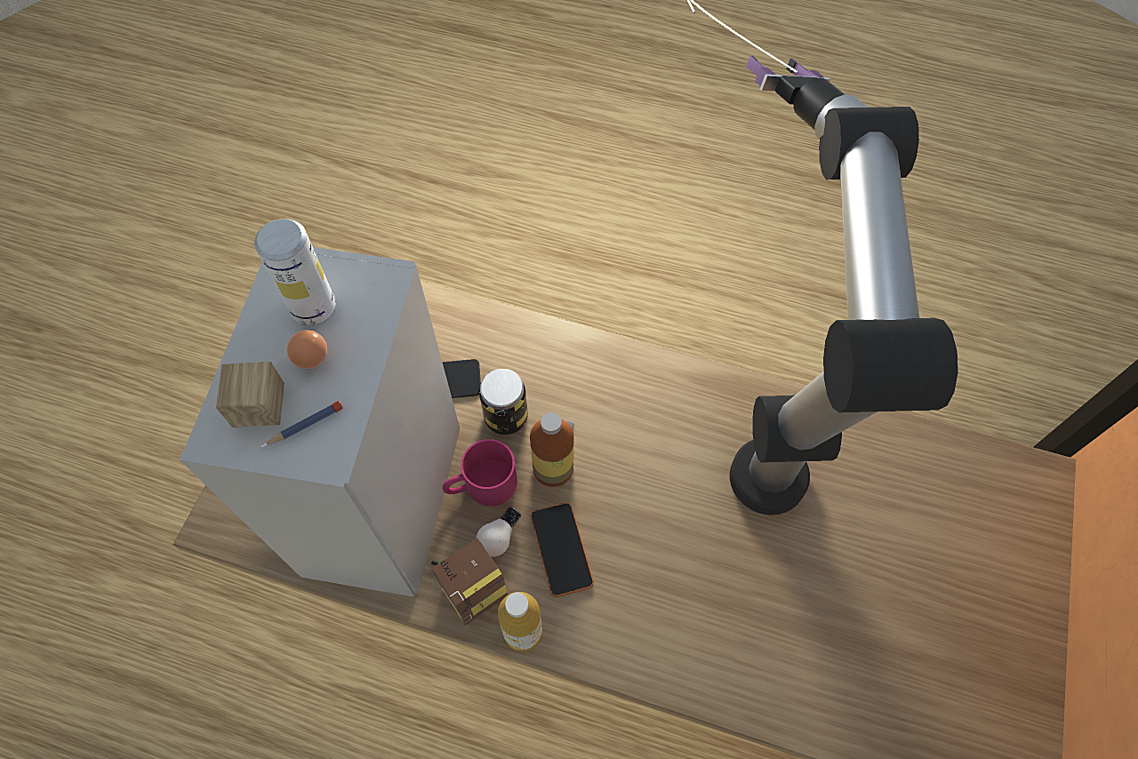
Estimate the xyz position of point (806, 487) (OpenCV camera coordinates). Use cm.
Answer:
(37.5, 17.0, 135.3)

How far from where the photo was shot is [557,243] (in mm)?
2583

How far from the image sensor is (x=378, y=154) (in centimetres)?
274.8

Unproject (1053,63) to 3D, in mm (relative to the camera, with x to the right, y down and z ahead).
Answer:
(1659, -1083, 2939)

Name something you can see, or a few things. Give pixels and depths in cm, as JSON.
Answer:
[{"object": "block", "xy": [250, 394], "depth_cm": 88.7}, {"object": "bottle", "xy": [552, 450], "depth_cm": 127.3}]

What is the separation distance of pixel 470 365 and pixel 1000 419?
61.74 inches

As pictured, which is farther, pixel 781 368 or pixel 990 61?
pixel 990 61

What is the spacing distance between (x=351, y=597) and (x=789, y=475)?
2.260ft

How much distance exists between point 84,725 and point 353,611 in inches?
25.02

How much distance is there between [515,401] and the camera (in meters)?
1.34

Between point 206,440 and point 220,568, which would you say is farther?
point 220,568

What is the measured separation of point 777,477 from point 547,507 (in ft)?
1.18

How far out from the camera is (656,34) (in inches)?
118.43

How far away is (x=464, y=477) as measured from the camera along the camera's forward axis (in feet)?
4.32

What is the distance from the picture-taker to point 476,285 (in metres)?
2.51

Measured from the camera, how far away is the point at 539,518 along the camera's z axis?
1.35m

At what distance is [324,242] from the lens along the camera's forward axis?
258.5 centimetres

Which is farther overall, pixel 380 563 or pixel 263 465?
pixel 380 563
